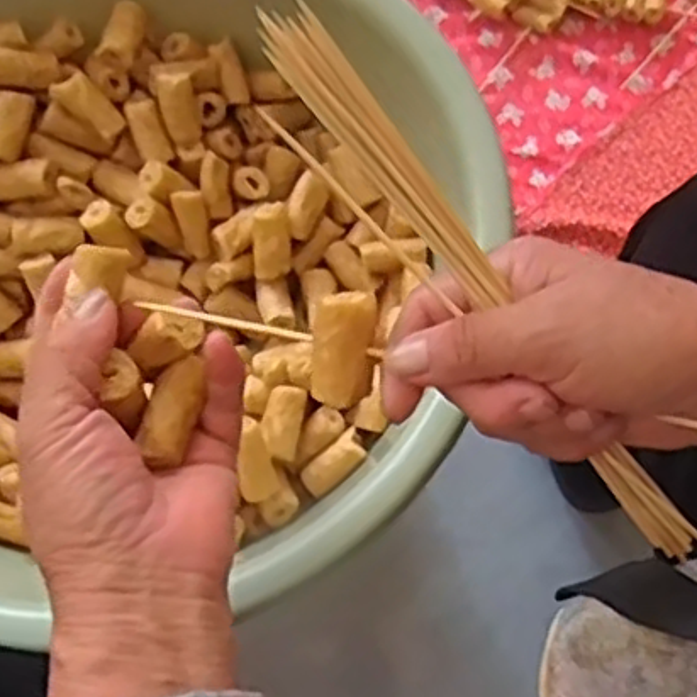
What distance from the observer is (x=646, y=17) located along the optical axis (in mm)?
926

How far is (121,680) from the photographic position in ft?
1.046

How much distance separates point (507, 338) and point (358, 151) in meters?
0.075

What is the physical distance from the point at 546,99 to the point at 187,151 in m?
0.464

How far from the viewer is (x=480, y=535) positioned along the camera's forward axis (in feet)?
2.658

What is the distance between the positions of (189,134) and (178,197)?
0.041 metres

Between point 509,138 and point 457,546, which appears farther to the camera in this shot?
point 509,138

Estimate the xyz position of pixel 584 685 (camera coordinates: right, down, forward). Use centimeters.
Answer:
(8.8, 12.6, 36.1)

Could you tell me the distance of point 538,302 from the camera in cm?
30.7

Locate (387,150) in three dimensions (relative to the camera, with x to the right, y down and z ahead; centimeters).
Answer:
(1.3, -6.2, 30.5)

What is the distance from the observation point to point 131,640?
1.062ft

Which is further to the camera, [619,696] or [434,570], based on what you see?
[434,570]

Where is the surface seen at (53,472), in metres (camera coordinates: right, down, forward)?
(-0.096, 0.041, 0.337)

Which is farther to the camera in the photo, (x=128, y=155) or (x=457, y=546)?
(x=457, y=546)

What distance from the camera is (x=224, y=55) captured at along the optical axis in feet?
2.016

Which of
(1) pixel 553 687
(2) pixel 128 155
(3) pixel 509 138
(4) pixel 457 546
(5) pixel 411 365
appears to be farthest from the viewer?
(3) pixel 509 138

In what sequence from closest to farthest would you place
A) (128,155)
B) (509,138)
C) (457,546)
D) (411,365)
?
(411,365)
(128,155)
(457,546)
(509,138)

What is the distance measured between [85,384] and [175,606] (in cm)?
8.4

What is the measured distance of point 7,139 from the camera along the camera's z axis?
1.931 feet

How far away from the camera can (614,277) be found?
12.20 inches

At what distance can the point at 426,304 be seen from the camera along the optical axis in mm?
340

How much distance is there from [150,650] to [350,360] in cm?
11.3

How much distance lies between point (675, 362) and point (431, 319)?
0.087 metres
